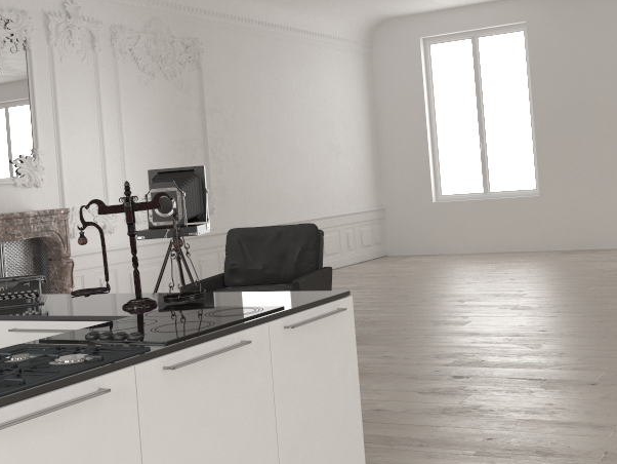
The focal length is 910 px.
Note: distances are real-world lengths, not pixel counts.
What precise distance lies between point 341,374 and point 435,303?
5.78 metres

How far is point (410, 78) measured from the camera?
14.3 m

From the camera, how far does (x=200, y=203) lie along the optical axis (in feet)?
26.5

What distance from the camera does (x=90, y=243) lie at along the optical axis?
9.21 m

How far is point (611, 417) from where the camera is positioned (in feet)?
15.1

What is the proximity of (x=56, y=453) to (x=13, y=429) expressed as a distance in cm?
15

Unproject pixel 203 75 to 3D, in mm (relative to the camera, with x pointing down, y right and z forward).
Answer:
(-1863, -1248, 10785)

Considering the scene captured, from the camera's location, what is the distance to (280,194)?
1218 cm

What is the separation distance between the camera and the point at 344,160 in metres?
13.7

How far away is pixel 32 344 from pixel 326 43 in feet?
36.3

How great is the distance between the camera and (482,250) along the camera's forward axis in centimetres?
1394

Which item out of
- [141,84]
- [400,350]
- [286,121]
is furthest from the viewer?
[286,121]

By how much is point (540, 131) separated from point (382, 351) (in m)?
7.46

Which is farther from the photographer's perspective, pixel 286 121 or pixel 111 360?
pixel 286 121

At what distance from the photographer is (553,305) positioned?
828 cm

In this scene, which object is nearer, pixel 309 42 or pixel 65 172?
pixel 65 172

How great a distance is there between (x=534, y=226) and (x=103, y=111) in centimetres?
697

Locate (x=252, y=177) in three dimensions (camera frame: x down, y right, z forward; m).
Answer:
(-0.71, -0.71, 11.64)

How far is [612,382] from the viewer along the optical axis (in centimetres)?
529

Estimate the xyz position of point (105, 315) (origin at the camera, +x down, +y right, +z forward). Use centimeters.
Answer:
(30, -74, 337)

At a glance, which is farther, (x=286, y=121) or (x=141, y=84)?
(x=286, y=121)

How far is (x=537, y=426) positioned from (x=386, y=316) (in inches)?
156

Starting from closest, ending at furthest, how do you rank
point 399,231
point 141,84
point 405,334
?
point 405,334 < point 141,84 < point 399,231
